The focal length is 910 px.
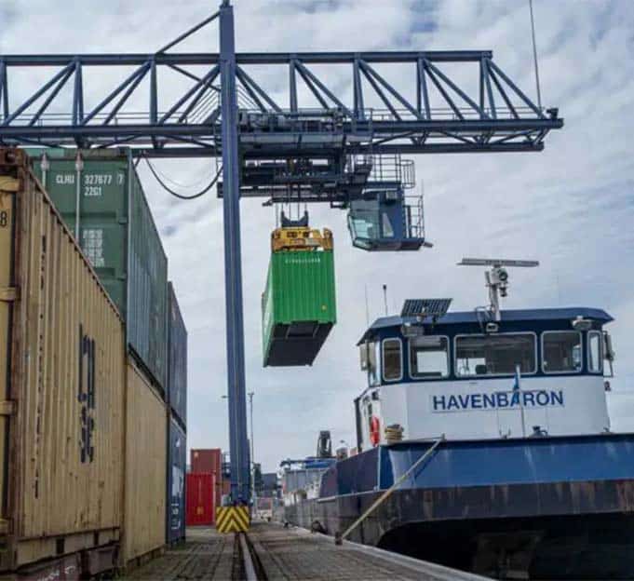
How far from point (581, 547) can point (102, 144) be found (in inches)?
546

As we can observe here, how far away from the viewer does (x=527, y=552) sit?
1201cm

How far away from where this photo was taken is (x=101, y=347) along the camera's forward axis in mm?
9273

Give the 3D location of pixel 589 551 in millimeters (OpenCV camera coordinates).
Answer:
(3635, 3480, 12180)

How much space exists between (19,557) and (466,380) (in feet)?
27.3

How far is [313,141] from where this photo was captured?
67.7 ft

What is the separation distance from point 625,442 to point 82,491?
7.20 metres

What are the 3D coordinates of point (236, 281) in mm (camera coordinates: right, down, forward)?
(-1751, -191, 19766)

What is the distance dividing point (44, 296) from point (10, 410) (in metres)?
1.04

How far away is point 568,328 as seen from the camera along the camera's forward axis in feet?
43.4

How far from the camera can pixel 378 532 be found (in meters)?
12.2

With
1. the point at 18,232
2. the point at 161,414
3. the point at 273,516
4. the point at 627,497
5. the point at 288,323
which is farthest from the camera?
the point at 273,516

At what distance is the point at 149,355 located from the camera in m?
14.2

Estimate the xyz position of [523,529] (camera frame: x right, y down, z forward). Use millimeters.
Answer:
(2655, 3068, 11742)

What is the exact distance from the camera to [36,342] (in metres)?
6.35

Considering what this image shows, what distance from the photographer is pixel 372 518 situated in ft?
41.0

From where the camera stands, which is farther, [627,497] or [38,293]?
[627,497]

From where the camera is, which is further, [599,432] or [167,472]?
[167,472]

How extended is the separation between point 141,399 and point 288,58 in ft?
37.4

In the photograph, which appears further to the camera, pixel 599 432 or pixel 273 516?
pixel 273 516

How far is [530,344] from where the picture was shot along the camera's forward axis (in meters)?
13.2

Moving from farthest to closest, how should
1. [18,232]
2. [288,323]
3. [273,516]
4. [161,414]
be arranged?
[273,516] → [288,323] → [161,414] → [18,232]

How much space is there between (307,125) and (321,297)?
3.98m
